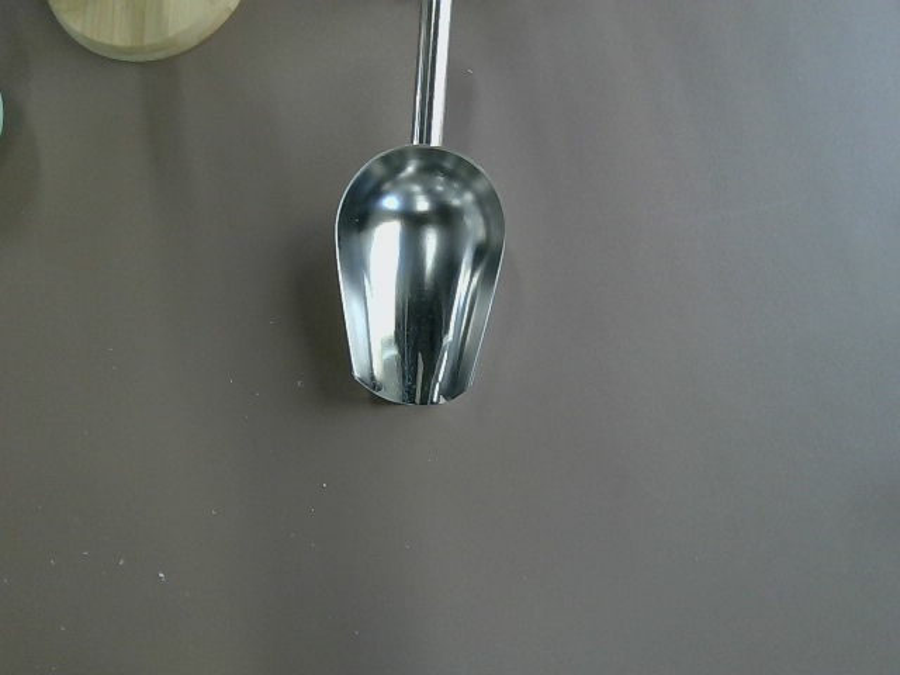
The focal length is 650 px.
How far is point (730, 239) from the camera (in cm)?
39.1
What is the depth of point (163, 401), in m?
0.41
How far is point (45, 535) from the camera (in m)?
0.40
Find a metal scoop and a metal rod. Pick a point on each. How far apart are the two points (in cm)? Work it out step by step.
Metal scoop: pixel (419, 217), depth: about 38.2 cm
Metal rod: pixel (429, 111), depth: about 36.7 cm
Gap across the image: about 5.7 cm
Depth gap = 38.2 - 36.7 = 1.5 cm
Distance = sqrt(gap across the image^2 + depth gap^2) = sqrt(5.7^2 + 1.5^2) = 5.9 cm
